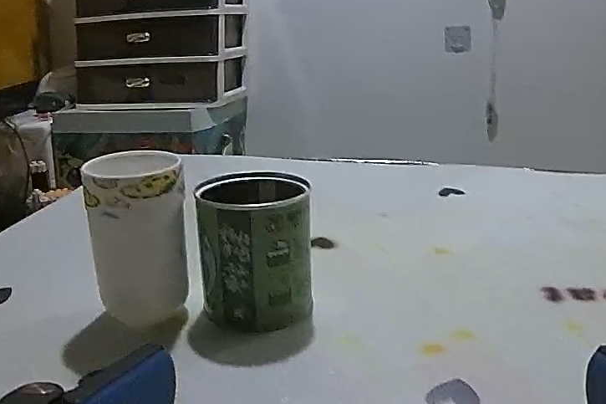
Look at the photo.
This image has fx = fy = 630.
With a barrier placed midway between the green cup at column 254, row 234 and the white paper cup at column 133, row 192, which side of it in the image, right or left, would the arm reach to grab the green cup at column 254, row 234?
right

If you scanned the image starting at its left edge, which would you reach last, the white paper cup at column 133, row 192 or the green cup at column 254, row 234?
the green cup

